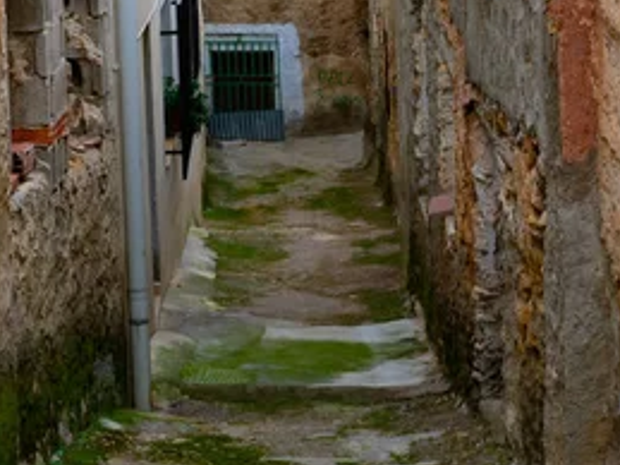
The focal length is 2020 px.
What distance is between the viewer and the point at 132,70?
403 inches

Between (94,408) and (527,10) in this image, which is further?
(94,408)

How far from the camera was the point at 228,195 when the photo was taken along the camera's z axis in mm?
18113

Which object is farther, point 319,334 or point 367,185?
point 367,185

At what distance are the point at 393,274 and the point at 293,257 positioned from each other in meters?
1.21

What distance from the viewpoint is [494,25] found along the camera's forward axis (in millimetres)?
8159

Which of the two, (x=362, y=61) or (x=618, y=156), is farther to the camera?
(x=362, y=61)

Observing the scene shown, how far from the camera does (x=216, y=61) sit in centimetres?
2153

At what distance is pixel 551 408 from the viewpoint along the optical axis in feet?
22.9

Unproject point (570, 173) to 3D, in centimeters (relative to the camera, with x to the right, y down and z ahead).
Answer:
(88, -20, 681)

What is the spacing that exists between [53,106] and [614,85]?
3.01 meters

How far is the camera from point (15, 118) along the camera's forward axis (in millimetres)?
8546

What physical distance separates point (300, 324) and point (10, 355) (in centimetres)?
525

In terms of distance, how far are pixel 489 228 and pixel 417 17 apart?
3168mm

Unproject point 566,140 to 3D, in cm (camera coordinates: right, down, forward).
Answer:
(86, -31, 678)

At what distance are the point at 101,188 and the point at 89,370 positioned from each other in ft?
3.30

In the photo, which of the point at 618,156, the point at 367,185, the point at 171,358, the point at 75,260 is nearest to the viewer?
the point at 618,156

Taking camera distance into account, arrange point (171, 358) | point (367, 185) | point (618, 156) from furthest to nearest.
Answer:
point (367, 185)
point (171, 358)
point (618, 156)

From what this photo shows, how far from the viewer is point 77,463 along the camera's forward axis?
27.6 feet

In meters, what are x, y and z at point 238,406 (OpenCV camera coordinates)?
(-0.38, 0.91, 10.62)

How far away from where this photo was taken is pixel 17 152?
8.24 m

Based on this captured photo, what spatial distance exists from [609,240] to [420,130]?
17.9 feet

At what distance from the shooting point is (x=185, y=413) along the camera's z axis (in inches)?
411
